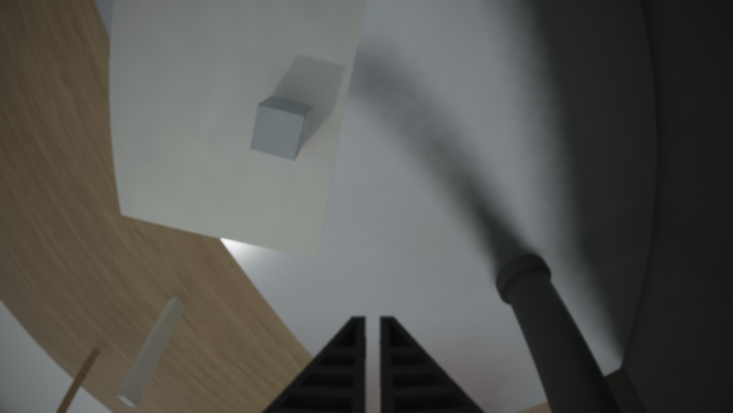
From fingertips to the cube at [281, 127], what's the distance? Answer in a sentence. The gap is 27.2 centimetres.
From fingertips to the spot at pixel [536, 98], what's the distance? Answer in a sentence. The gap is 36.9 centimetres.
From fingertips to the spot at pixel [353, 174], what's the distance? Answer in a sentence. The gap is 32.0 centimetres.
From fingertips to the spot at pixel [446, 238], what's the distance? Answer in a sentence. The gap is 37.1 centimetres.
